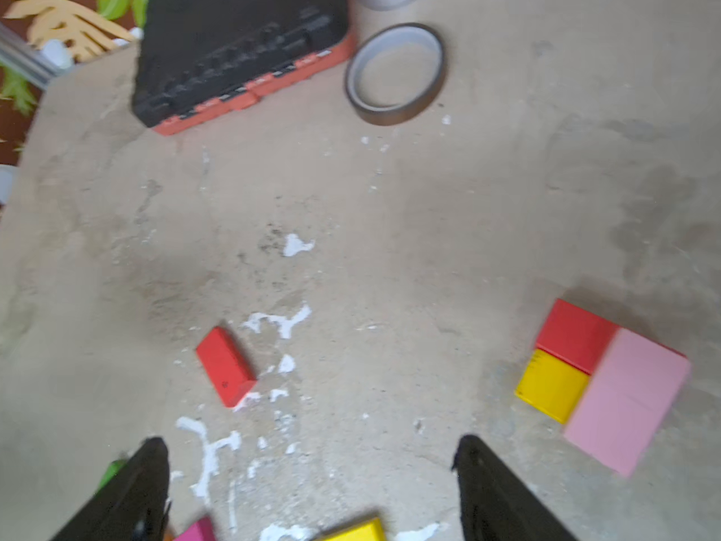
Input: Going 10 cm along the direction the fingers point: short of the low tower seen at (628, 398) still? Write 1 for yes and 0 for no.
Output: 0
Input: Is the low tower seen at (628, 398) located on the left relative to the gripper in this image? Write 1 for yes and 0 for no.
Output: 0
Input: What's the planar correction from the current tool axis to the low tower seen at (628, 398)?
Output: 15.5 cm to the right and 5.8 cm down
